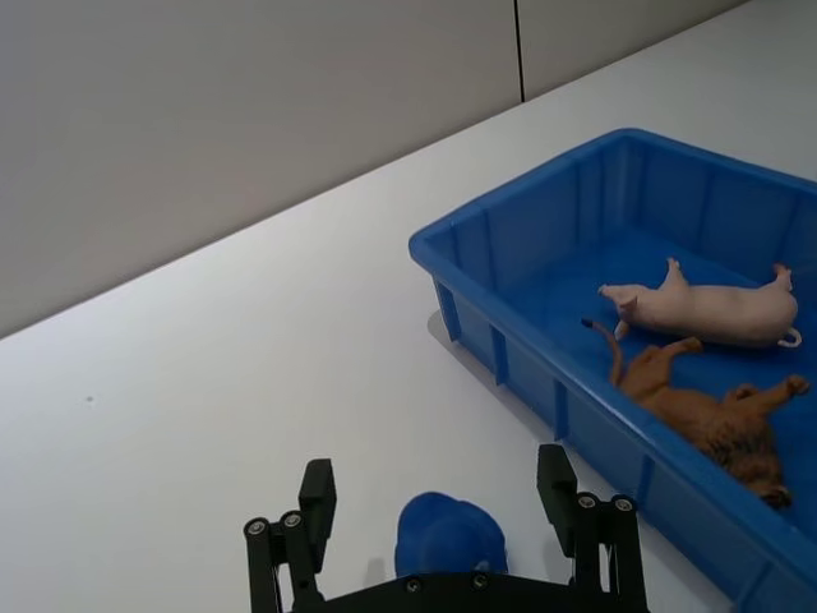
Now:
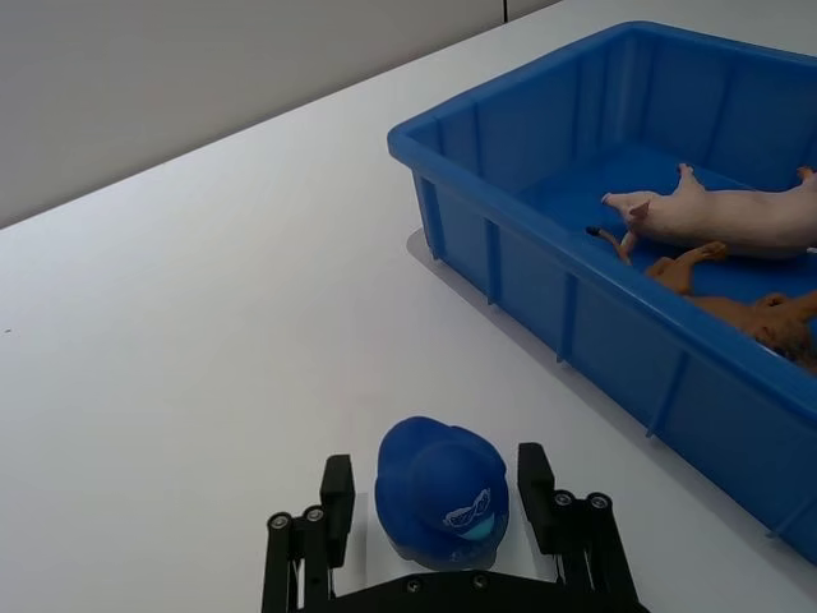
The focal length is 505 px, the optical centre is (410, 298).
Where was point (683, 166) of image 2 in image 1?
[671, 261]
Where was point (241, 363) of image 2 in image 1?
[286, 435]
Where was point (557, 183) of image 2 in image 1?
[562, 268]
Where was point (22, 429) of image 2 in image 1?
[106, 490]
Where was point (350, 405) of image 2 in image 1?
[377, 476]
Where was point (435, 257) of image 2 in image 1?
[452, 339]
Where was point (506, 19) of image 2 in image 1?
[523, 98]
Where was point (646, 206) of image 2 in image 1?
[635, 301]
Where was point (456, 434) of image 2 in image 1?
[463, 510]
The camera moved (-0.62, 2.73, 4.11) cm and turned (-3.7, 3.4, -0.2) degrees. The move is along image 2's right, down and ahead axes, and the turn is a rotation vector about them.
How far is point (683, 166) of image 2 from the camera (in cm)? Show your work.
Match in image 1: (671, 261)
Lens distortion: small
Without the rotation = (671, 261) rotated by (3.7, -3.4, 0.2) degrees = (636, 230)
Shift in y = 230 − 166 = 64 px
Pixels from centre = 230 − 298 = -68 px
Depth = (focal length × move down − pixels from centre × move ahead) / shift = (505 × 2.73 − (-68) × 4.11) / 64 = (1378.65 − (-279.48)) / 64 = 1658.13 / 64 = 25.9 cm
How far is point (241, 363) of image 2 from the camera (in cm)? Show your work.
Match in image 1: (286, 435)
Lens distortion: small
Without the rotation = (286, 435) rotated by (3.7, -3.4, 0.2) degrees = (255, 402)
Shift in y = 402 − 363 = 39 px
Pixels from centre = 402 − 298 = 104 px
Depth = (focal length × move down − pixels from centre × move ahead) / shift = (505 × 2.73 − 104 × 4.11) / 39 = (1378.65 − 427.44) / 39 = 951.21 / 39 = 24.4 cm
